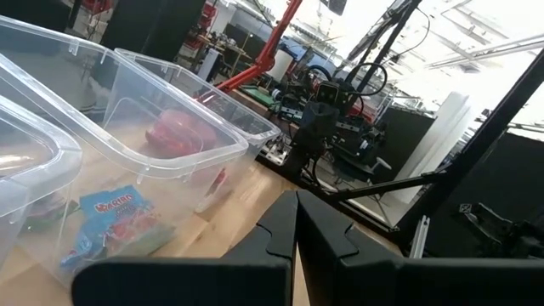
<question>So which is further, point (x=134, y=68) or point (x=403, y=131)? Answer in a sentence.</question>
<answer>Depth comparison of point (x=134, y=68) and point (x=403, y=131): the farther is point (x=403, y=131).</answer>
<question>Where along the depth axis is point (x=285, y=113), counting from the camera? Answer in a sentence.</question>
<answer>The photo places point (x=285, y=113) at a depth of 60.5 centimetres.</answer>
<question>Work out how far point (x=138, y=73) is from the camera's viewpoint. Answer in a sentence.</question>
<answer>The camera depth at point (x=138, y=73) is 38.8 centimetres.</answer>
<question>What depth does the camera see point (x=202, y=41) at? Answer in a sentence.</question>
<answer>Looking through the camera, point (x=202, y=41) is about 490.4 centimetres away.</answer>
